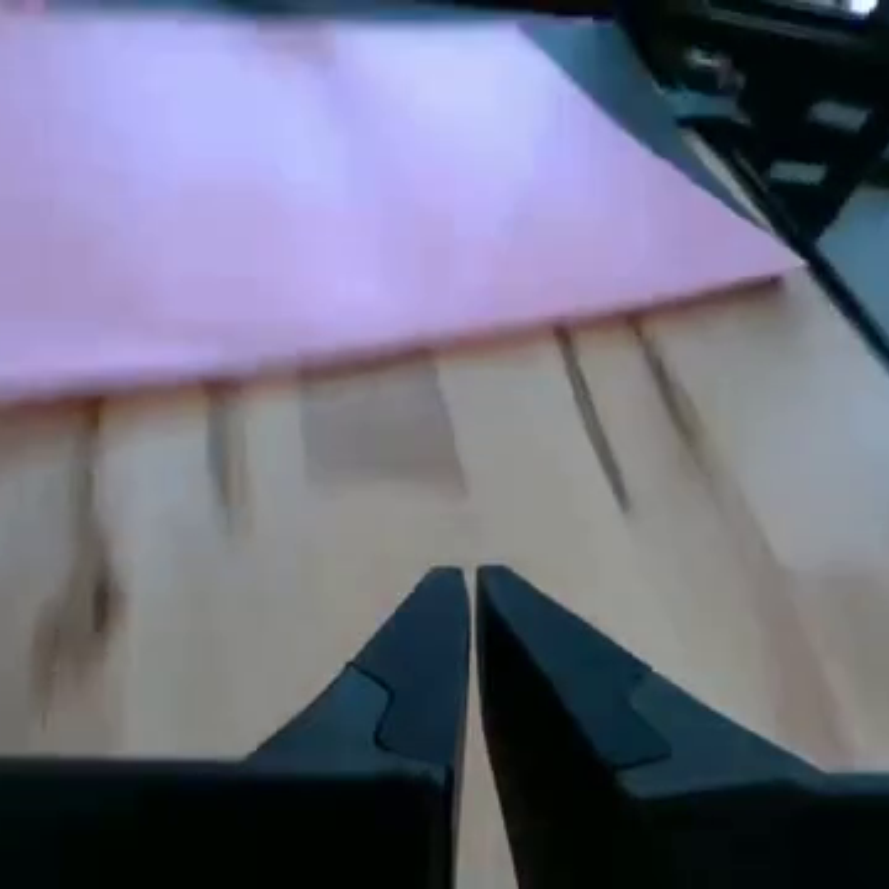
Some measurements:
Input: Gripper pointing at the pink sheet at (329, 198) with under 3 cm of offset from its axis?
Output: no
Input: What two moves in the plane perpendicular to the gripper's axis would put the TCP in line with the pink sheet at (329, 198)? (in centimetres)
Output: It's 3.1 cm left and 4.3 cm up in the gripper's frame.
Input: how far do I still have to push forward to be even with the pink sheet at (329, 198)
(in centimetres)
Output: It's 21.4 cm.
